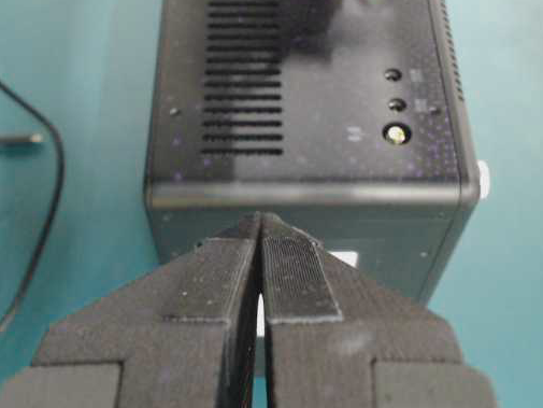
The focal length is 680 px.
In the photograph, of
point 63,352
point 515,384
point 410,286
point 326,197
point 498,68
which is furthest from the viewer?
point 498,68

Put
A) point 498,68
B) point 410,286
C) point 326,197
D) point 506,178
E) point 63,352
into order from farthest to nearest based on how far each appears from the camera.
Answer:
1. point 498,68
2. point 506,178
3. point 410,286
4. point 326,197
5. point 63,352

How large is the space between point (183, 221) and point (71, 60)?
337 millimetres

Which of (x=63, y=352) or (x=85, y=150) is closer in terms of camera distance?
(x=63, y=352)

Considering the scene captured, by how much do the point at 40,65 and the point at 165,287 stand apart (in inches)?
19.11

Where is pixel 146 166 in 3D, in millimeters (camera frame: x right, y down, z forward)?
(-46, -14, 252)

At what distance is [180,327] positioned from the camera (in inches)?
3.39

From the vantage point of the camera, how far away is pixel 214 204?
9.82 inches

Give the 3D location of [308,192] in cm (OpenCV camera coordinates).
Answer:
(1.3, -0.4, 25.0)

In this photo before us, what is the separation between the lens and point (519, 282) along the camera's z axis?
0.448 metres

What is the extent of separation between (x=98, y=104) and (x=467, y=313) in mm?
306

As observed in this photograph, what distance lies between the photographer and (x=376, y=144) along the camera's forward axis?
25.8cm

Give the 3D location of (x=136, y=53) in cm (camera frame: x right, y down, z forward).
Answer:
(-10.9, -12.1, 55.0)

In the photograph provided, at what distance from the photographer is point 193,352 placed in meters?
0.082

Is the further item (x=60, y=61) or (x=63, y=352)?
(x=60, y=61)

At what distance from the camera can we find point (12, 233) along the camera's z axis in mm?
460

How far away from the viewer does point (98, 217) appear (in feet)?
1.531

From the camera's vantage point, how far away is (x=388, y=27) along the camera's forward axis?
29.1cm

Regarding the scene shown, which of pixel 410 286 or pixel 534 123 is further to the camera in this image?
pixel 534 123

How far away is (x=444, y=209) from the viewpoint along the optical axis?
0.256 m

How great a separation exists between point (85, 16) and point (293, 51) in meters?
0.345

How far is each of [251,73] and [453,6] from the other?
0.372m
